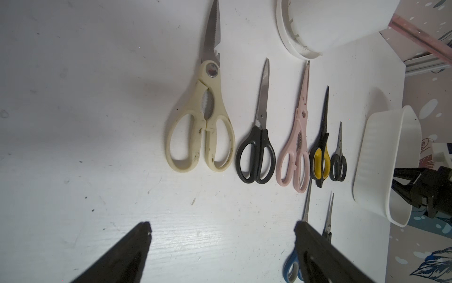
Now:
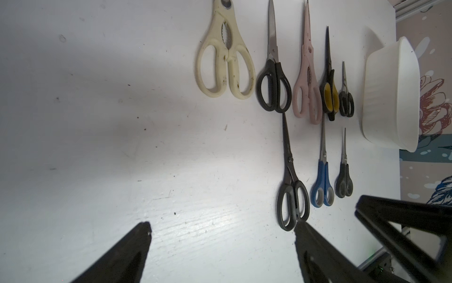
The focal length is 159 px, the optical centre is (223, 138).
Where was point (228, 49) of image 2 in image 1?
[206, 120]
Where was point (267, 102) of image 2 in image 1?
[245, 173]
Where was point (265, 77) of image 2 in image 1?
[248, 146]
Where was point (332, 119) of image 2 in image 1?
[319, 185]
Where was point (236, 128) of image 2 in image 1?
[205, 202]
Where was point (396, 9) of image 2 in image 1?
[407, 65]
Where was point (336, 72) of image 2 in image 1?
[332, 134]
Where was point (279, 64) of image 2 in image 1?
[265, 131]
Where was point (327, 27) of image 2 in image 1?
[327, 87]
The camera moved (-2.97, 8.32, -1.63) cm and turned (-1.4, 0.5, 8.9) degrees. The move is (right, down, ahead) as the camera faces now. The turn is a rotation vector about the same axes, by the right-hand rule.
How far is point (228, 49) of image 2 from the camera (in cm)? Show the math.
Same point in image 1: (206, 120)
Lens distortion: small, but non-square pixels can throw off triangulation
Depth by eye ≈ 20.0 cm
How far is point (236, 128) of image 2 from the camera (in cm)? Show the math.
Same point in image 1: (205, 202)
Lens distortion: small, but non-square pixels can throw off triangulation
Depth by eye ≈ 21.2 cm
